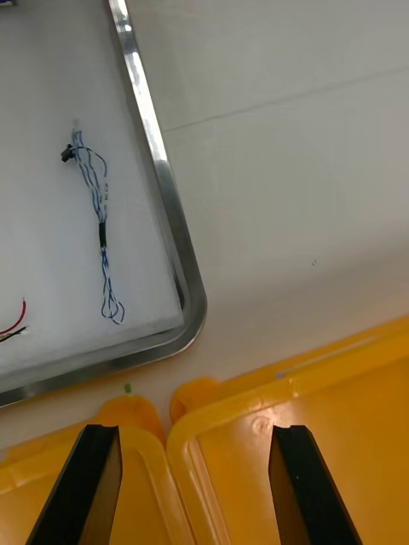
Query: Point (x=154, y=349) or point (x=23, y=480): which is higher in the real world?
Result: point (x=23, y=480)
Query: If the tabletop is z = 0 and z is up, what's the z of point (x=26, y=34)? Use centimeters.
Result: 0.0
